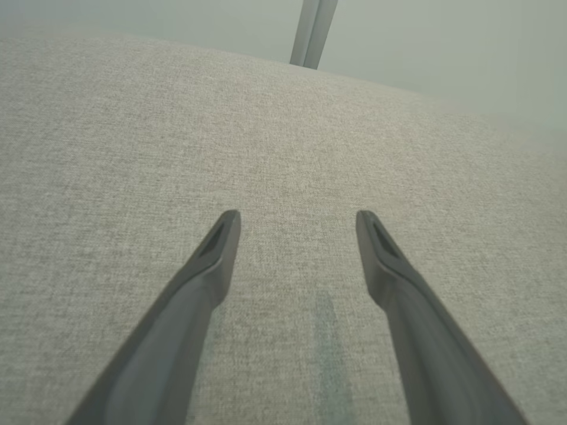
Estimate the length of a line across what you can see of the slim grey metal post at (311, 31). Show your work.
Actual size ≈ 6.8 cm
Endpoints: (297, 28), (327, 35)
Apparent size = √((327 - 297)² + (35 - 28)²) = 31 px
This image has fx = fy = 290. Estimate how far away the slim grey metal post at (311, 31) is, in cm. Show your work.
Depth = focal length × actual size / apparent size = 290 × 6.8 / 31 = 63.6 cm
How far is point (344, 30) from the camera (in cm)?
63.2
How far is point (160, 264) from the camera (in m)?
0.123
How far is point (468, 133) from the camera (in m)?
0.299
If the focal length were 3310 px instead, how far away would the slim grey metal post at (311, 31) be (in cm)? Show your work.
Depth = focal length × actual size / apparent size = 3310 × 6.8 / 31 = 726.1 cm
